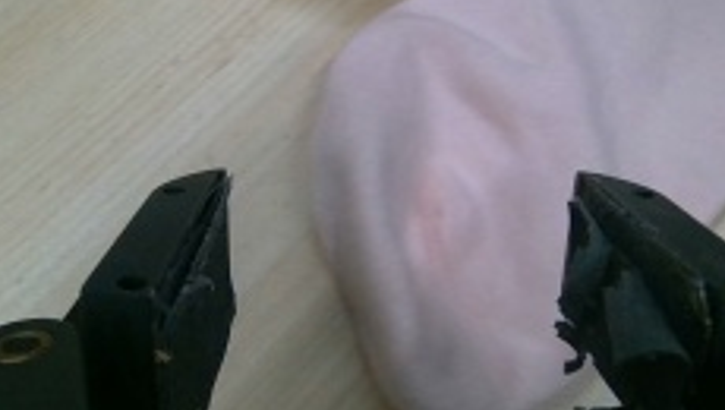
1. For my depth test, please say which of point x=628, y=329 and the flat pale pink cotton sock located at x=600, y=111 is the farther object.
The flat pale pink cotton sock located at x=600, y=111
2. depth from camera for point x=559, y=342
About 5.2 inches
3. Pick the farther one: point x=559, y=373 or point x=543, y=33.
Point x=543, y=33
